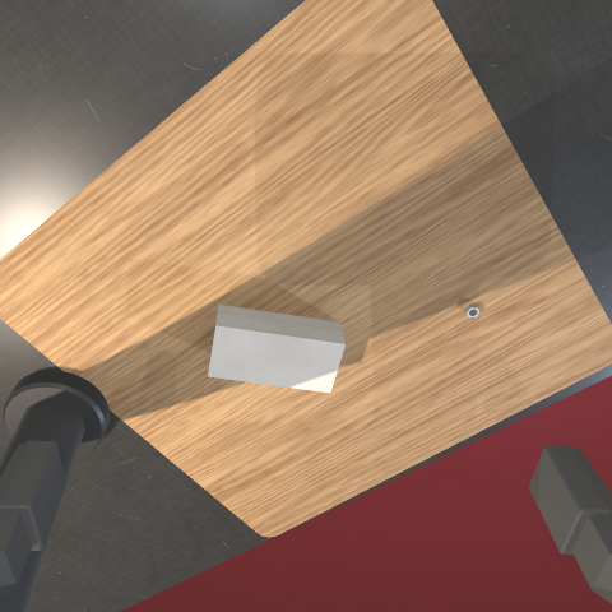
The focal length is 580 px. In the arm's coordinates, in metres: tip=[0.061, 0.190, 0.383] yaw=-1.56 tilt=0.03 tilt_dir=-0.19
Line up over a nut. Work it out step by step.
Nut: at (472, 314)
Spot straight below the gripper: (271, 123)
Error right in the image ≈ 0.169 m
Error up in the image ≈ -0.153 m
Image right, in the arm's axes = (cos(yaw), sin(yaw)) = (cos(-1.56), sin(-1.56)) = (0.011, -1.000)
Image up, in the arm's axes = (-sin(yaw), cos(yaw)) = (1.000, 0.011)
Move = error right × image right + error up × image up = 0.169 × (0.011, -1.000) + (-0.153) × (1.000, 0.011) = (-0.151, -0.171) m
Target = tip + move = (0.061, 0.190) + (-0.151, -0.171) = (-0.090, 0.019) m
Length of the move = √((-0.151)² + (-0.171)²) = 0.228 m
Lined up to begin with (within 0.02 m)? 0.228 ≥ 0.02, so no
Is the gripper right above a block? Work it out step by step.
Block: at (276, 348)
Spot straight below the gripper: (271, 123)
Error right in the image ≈ 0.006 m
Error up in the image ≈ -0.167 m
Image right, in the arm's axes = (cos(yaw), sin(yaw)) = (cos(-1.56), sin(-1.56)) = (0.011, -1.000)
Image up, in the arm's axes = (-sin(yaw), cos(yaw)) = (1.000, 0.011)
Move = error right × image right + error up × image up = 0.006 × (0.011, -1.000) + (-0.167) × (1.000, 0.011) = (-0.167, -0.008) m
Target = tip + move = (0.061, 0.190) + (-0.167, -0.008) = (-0.106, 0.182) m
Length of the move = √((-0.167)² + (-0.008)²) = 0.167 m
Lined up (within 0.02 m)? 0.167 ≥ 0.02, so no
